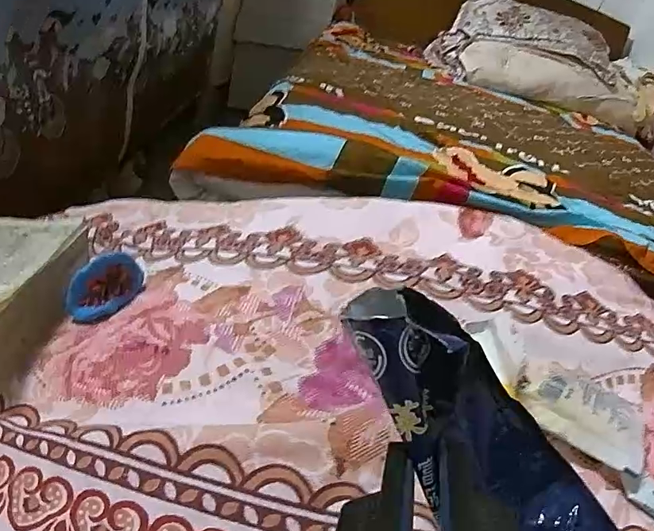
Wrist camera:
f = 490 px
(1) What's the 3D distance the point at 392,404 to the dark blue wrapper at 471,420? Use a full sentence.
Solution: The dark blue wrapper at 471,420 lies at a distance from the point at 392,404 of about 2.1 centimetres.
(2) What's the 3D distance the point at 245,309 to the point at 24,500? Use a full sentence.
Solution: The point at 24,500 lies at a distance from the point at 245,309 of about 13.9 centimetres.
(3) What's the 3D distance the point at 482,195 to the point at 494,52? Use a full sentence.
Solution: The point at 494,52 lies at a distance from the point at 482,195 of about 146.2 centimetres.
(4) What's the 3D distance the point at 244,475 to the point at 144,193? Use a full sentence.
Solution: The point at 144,193 lies at a distance from the point at 244,475 of about 146.0 centimetres.
